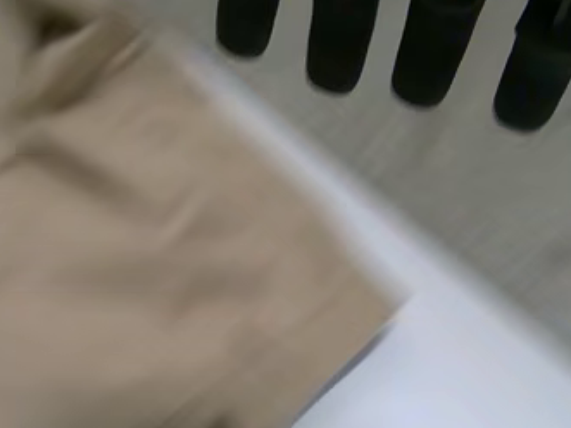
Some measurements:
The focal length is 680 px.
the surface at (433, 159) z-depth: 69.6 cm
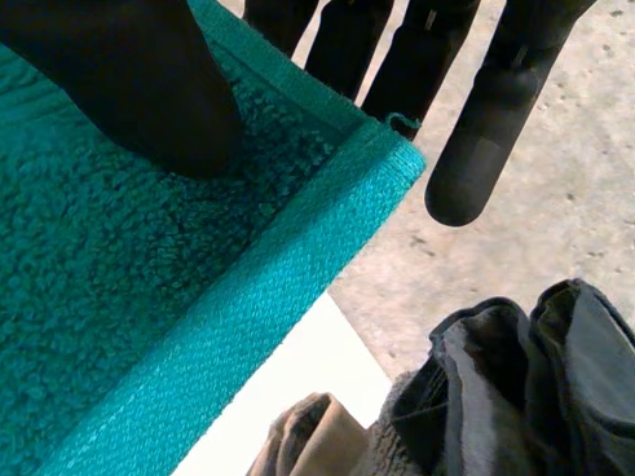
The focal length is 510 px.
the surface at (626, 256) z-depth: 48.7 cm
